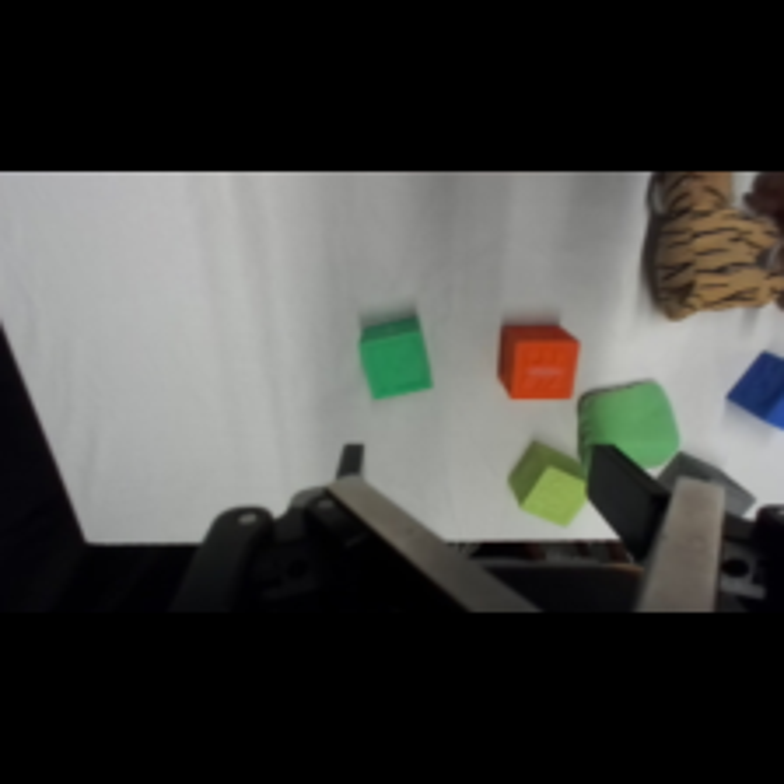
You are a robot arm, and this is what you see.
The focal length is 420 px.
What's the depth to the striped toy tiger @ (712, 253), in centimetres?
Estimated at 32.1 centimetres.
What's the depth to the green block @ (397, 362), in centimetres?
Estimated at 37.2 centimetres.
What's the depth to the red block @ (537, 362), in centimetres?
Estimated at 36.2 centimetres.
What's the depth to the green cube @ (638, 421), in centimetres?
Estimated at 40.1 centimetres.
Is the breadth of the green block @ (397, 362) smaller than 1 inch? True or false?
false
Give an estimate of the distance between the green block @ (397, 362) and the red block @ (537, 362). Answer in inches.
4.7 inches or so.
